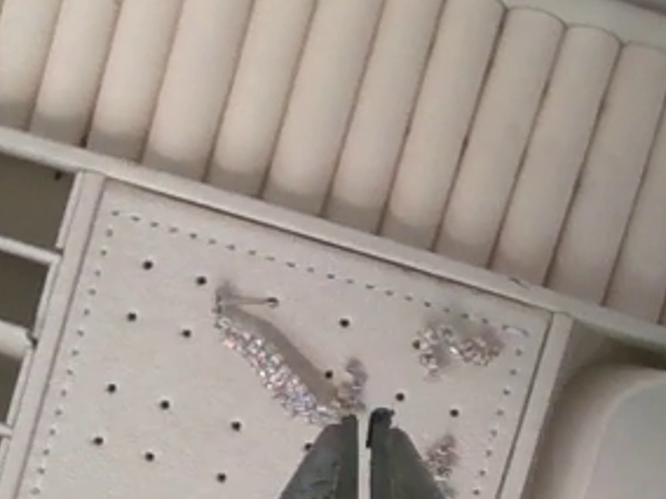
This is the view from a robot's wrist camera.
Q: I'd like the distance from the camera to the spot at pixel (x=514, y=158). Answer in millimetres. Reply in plain English.
A: The spot at pixel (x=514, y=158) has a depth from the camera of 227 mm.
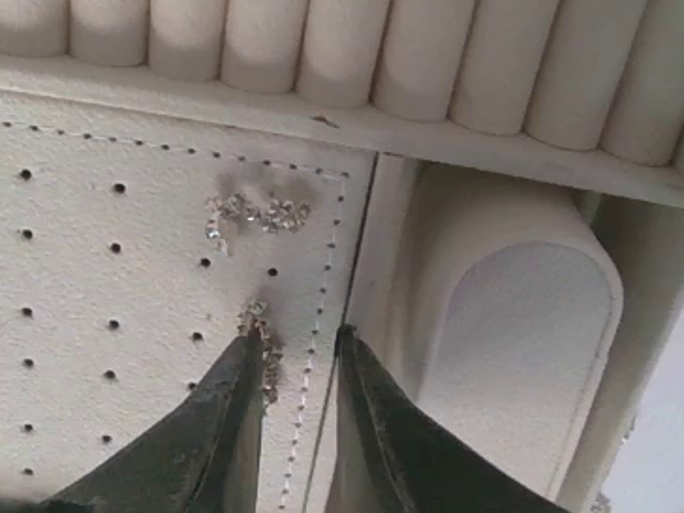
Q: I'd like the distance from the camera to the spot at pixel (x=309, y=200). Answer in millimetres. Reply in plain English.
A: The spot at pixel (x=309, y=200) has a depth from the camera of 140 mm.
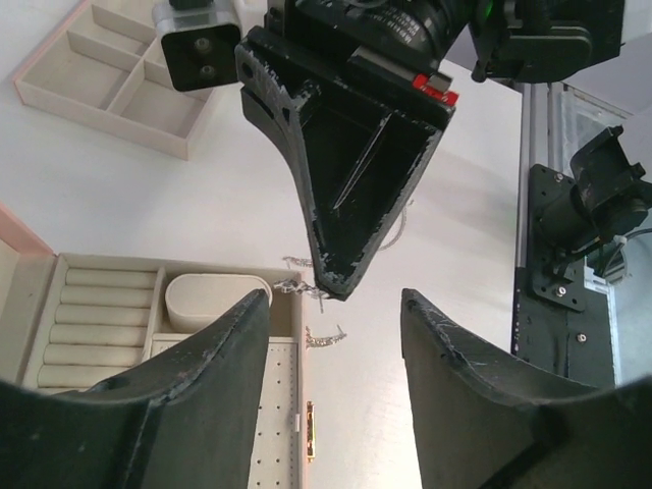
Q: I'd like the distance from the camera to the spot at pixel (x=495, y=226). Answer in millimetres. Reply in plain English.
A: The spot at pixel (x=495, y=226) has a depth from the camera of 518 mm.
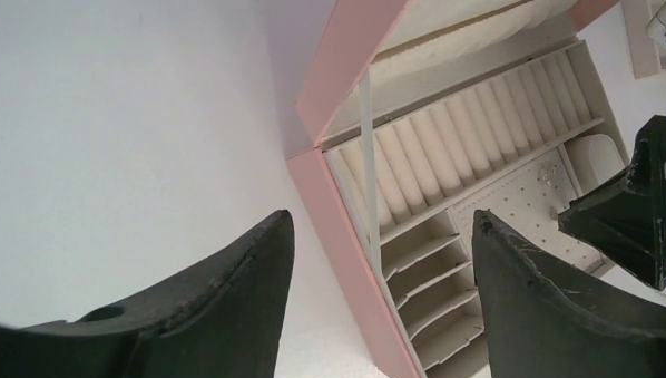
Q: I'd like the distance from the camera to the spot at pixel (x=444, y=25). Answer in millimetres. Reply in plain English.
A: The spot at pixel (x=444, y=25) has a depth from the camera of 245 mm.
